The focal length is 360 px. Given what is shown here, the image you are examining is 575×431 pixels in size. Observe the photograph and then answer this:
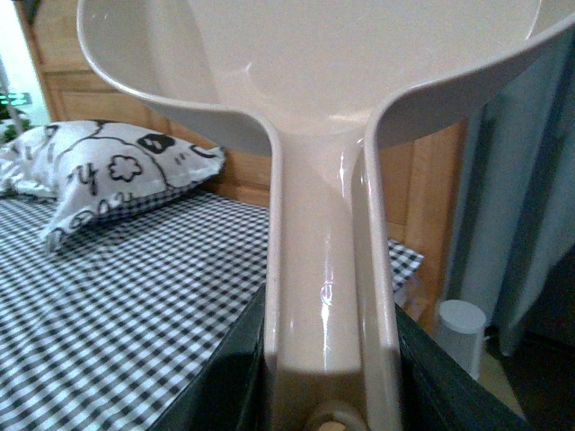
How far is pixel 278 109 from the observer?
0.599 ft

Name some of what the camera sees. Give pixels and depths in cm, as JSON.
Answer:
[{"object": "pale pink-beige dustpan", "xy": [314, 98], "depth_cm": 18.0}]

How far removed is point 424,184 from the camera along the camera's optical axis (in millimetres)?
602

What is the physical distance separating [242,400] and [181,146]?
85.5cm

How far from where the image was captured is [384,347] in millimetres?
73

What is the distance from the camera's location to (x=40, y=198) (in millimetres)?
940

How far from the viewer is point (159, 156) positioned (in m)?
0.795

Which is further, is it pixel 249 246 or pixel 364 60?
pixel 249 246

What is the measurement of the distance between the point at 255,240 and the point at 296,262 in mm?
594

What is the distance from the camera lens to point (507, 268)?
97.4 centimetres

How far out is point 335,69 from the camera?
0.589 ft

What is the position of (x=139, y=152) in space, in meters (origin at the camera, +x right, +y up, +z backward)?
(-0.319, 0.148, -0.775)

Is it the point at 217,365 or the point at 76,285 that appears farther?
the point at 76,285

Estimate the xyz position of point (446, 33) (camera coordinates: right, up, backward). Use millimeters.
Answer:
(75, 87, -166)

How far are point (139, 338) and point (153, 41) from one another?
1.199 ft

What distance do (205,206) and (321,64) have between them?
718 mm

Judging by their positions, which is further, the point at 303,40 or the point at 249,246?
the point at 249,246

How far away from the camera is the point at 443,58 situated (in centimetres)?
16.6
